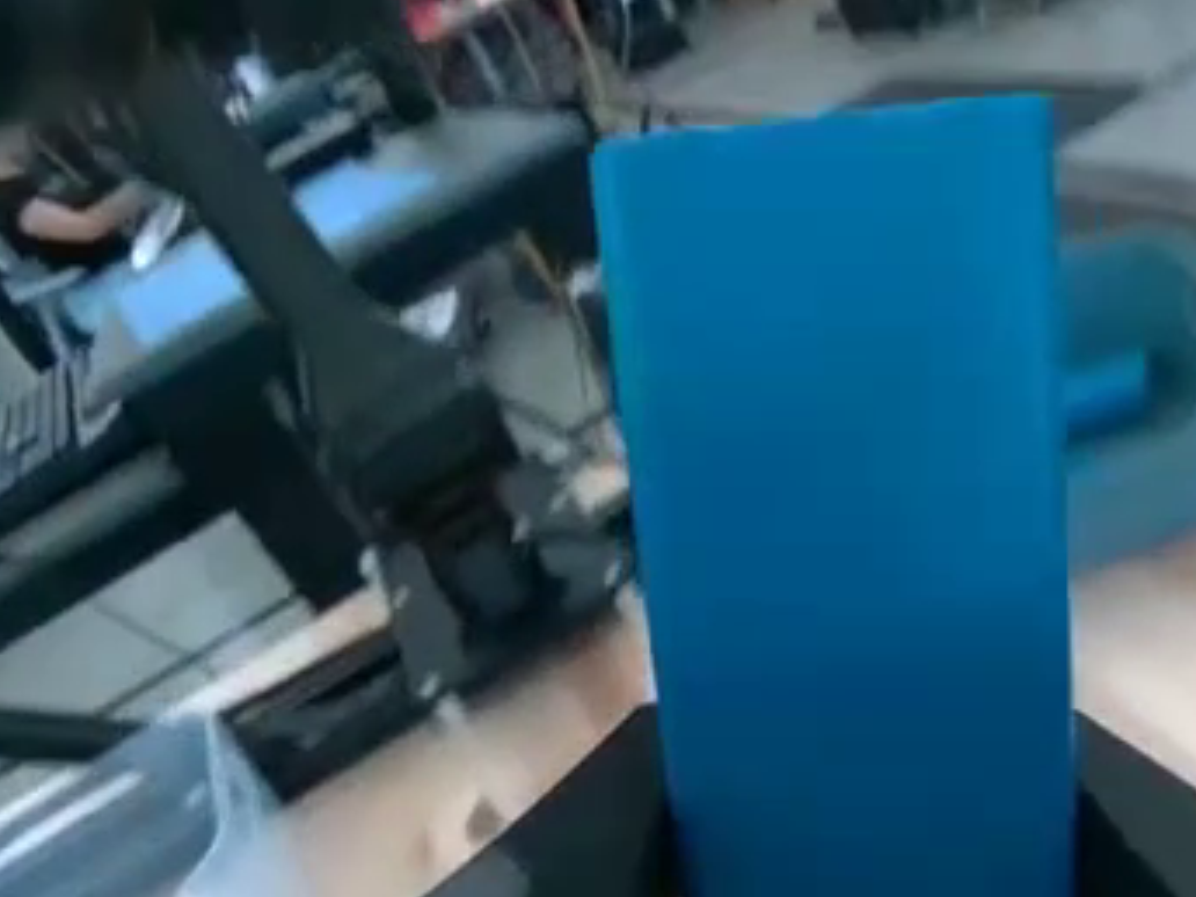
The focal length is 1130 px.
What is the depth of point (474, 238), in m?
0.984
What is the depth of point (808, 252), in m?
0.078
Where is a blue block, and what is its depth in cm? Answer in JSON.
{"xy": [839, 318], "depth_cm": 7.9}
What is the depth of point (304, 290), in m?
0.511
